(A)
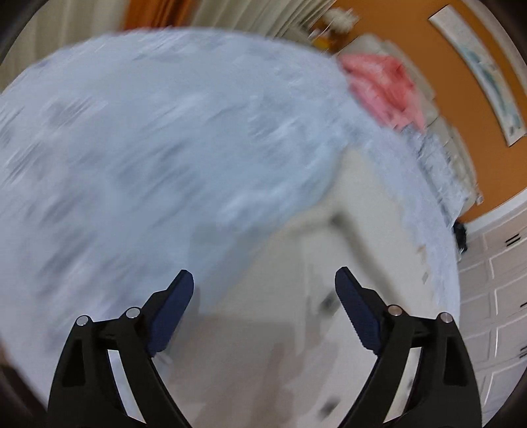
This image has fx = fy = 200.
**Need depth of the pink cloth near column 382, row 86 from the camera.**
~35.0 inches

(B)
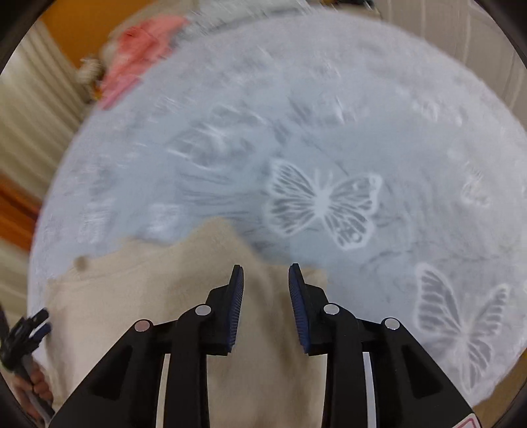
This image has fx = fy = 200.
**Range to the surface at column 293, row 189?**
~7.7 inches

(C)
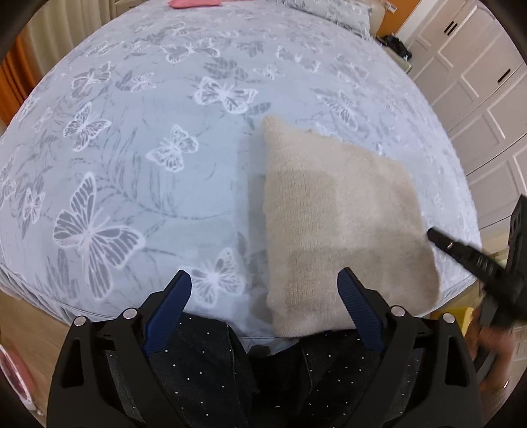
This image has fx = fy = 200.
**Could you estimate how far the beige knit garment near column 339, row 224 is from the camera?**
~7.9 inches

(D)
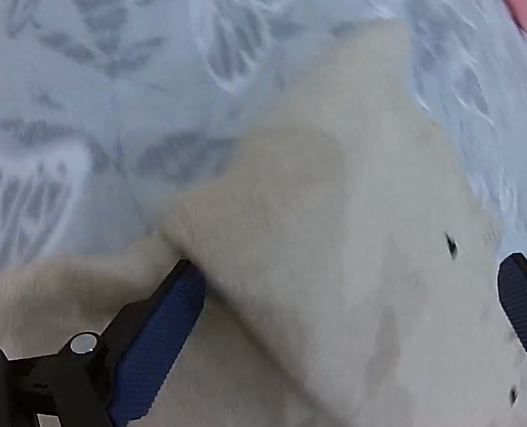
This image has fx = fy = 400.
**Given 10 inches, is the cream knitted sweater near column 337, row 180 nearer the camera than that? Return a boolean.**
true

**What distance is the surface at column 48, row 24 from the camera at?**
~4.5 inches

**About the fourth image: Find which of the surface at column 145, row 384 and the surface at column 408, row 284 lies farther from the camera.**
the surface at column 408, row 284

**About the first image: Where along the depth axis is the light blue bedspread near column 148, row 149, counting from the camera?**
~5.5 inches

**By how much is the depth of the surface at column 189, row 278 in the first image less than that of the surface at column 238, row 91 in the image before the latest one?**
8.8 inches

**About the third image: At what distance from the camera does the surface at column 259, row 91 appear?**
~13.3 inches

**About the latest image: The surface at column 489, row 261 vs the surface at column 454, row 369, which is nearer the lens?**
the surface at column 454, row 369

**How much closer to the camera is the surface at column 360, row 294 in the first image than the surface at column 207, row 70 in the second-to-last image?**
10.0 inches

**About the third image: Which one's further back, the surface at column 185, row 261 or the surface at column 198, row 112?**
the surface at column 198, row 112

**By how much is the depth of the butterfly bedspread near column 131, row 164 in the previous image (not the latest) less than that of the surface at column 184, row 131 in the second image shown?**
2.6 inches

